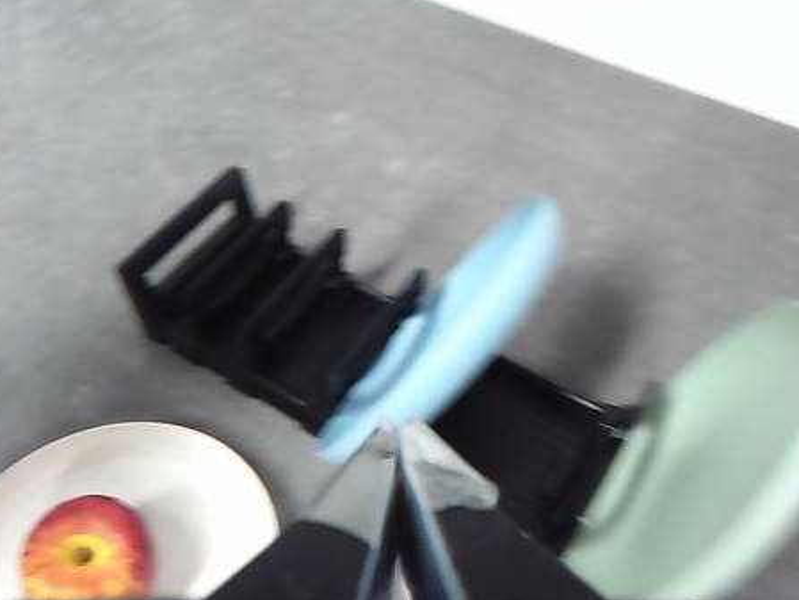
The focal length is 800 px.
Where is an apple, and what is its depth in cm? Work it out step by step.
Position in the image: (88, 552)
Opposite edges: (23, 551), (149, 546)
Size in pixels = sqrt((149 - 23)**2 + (551 - 546)**2) = 126 px
Actual size ~ 6.7 cm
Distance = focal length * actual size / size in pixels = 800 * 6.7 / 126 = 42.5 cm
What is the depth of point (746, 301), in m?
0.594
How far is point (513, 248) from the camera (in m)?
0.395
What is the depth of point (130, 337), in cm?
58.6
